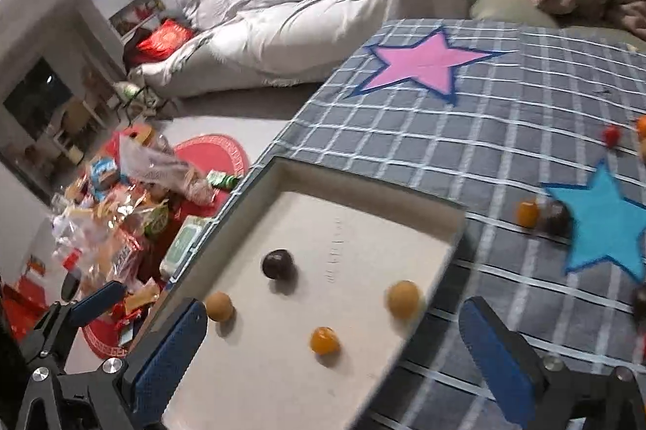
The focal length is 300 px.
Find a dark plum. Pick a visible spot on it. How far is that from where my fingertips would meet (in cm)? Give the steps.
Where the fingertips would meet: pixel (334, 298), depth ≈ 12.9 cm
Dark plum: pixel (277, 263), depth ≈ 24.5 cm
Forward = object depth - fingertip depth = 24.5 - 12.9 = 11.6 cm
Right of the fingertips ≈ -4.6 cm
Down from the fingertips ≈ 0.4 cm
Total distance = sqrt(forward^2 + right^2 + down^2) = sqrt(11.6^2 + (-4.6)^2 + 0.4^2) = 12.5 cm
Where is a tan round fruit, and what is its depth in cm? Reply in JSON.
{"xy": [218, 305], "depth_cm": 24.3}
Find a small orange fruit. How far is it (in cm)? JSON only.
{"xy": [323, 341], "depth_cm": 19.8}
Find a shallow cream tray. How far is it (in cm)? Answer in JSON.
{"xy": [261, 429], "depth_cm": 18.6}
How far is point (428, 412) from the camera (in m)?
0.16
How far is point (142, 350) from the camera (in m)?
0.07
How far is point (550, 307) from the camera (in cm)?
16.5
